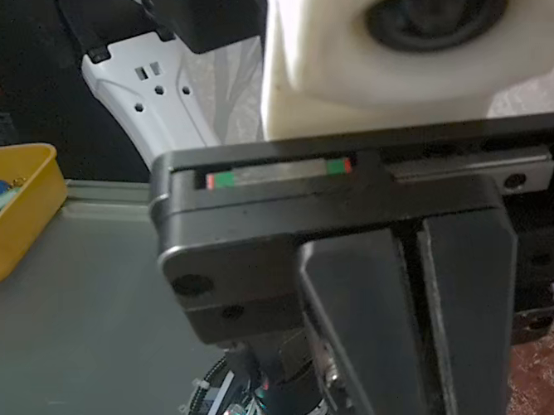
(1) Relative to the camera, is the spot at pixel (389, 87) nearer than the spot at pixel (347, 132)? Reply YES or NO.
Solution: YES
(2) So how far is the spot at pixel (467, 213) from the spot at pixel (347, 132)? Answer in centimetres. Roughly is fine.
Solution: about 3 cm
(3) Determine whether the spot at pixel (428, 185) is positioned farther from the camera than the spot at pixel (168, 373). Reply YES or NO.
Solution: NO
(4) please estimate depth for the spot at pixel (488, 273)
Answer in centimetres. Roughly is fine.
Solution: about 11 cm
